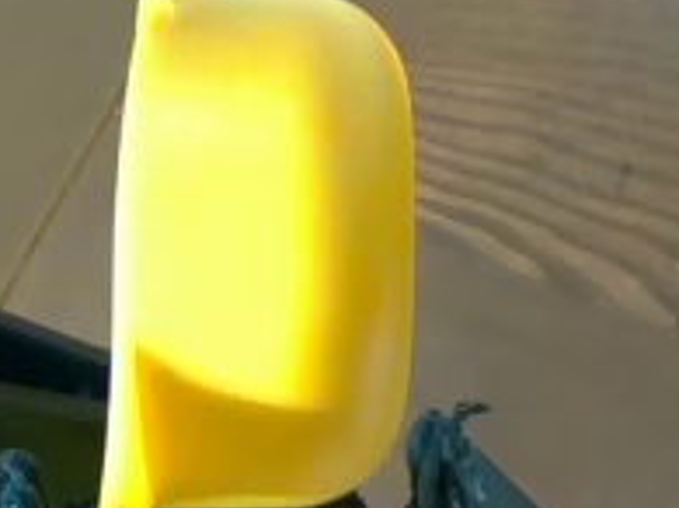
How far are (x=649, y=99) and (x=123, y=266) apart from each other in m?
0.36

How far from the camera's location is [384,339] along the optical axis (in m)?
0.11

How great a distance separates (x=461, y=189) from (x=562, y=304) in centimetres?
8.6

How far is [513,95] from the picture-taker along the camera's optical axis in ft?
1.62

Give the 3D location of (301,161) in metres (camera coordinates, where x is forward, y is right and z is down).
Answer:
(0.103, -0.004, -0.008)

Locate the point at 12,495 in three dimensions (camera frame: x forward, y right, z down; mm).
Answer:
(86, -25, 19)

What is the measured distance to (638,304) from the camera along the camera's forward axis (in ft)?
1.31

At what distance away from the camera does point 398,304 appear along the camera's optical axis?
109 mm

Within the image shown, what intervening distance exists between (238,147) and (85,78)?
28.53 inches

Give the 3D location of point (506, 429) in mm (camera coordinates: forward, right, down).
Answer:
(416, 57, 61)

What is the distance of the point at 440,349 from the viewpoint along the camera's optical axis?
0.46 meters

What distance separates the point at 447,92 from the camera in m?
0.53

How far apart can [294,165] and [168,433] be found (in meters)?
0.03

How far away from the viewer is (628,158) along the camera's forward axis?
430mm

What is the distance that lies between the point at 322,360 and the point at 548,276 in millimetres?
338

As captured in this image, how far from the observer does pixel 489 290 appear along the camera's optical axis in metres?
0.45

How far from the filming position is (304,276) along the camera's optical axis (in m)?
0.10
